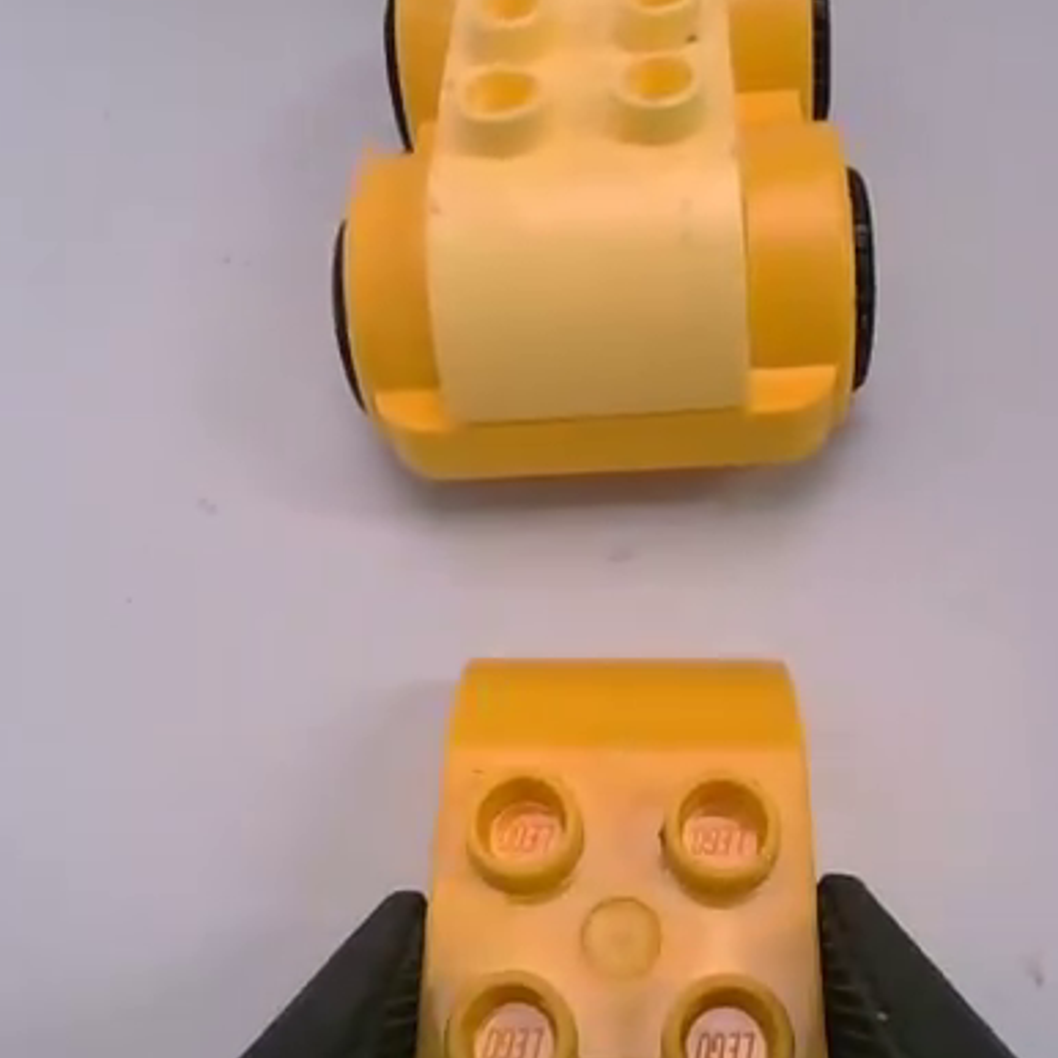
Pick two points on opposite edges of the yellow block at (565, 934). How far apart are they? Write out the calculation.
Actual size ~ 3.0 cm
Opposite edges: (428, 934), (815, 934)
Size in pixels = 815 - 428 = 387 px
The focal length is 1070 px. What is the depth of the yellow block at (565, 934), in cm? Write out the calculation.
Distance from the camera = focal length * actual size / size in pixels = 1070 * 3.0 / 387 = 8.3 cm
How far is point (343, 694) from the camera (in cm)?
12.3
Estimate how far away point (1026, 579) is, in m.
0.123
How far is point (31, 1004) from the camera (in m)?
0.108
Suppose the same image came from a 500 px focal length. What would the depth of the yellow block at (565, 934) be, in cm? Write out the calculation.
Distance from the camera = focal length * actual size / size in pixels = 500 * 3.0 / 387 = 3.9 cm
